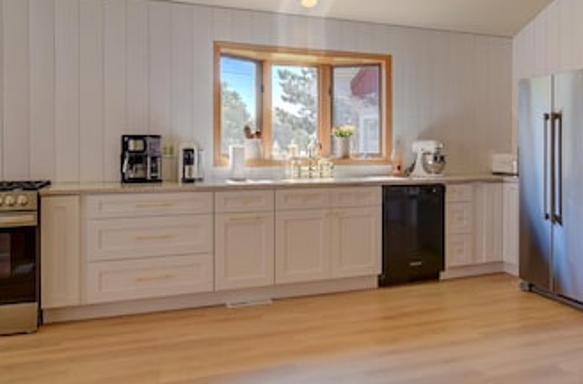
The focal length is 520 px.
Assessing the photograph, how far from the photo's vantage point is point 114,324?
12.8ft

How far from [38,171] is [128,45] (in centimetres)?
118

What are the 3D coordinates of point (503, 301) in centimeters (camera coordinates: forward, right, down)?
(408, 169, 86)

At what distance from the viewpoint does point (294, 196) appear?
4.23 meters

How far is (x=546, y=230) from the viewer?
4016 millimetres

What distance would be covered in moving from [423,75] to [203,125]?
88.6 inches

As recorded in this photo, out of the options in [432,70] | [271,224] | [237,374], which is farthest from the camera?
[432,70]

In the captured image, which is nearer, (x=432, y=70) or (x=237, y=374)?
(x=237, y=374)

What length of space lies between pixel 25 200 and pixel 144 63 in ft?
4.58

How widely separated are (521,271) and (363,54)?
244cm

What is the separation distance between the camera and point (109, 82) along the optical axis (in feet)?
14.0

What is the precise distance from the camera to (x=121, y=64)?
429 centimetres

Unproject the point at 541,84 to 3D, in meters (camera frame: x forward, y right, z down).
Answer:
(3.94, 2.00, -0.86)

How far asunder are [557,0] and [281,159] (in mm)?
3070

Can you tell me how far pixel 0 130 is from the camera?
13.5 feet

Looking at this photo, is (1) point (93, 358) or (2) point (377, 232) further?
(2) point (377, 232)

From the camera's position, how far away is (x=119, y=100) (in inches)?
170

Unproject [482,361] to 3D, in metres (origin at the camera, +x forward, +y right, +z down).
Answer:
(2.97, 1.09, 0.95)

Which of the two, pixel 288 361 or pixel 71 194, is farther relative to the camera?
pixel 71 194

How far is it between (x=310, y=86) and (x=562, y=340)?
3020 mm

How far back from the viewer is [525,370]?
2.83m

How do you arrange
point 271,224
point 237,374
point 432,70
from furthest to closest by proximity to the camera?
point 432,70 > point 271,224 > point 237,374

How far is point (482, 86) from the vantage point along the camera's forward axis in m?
5.31
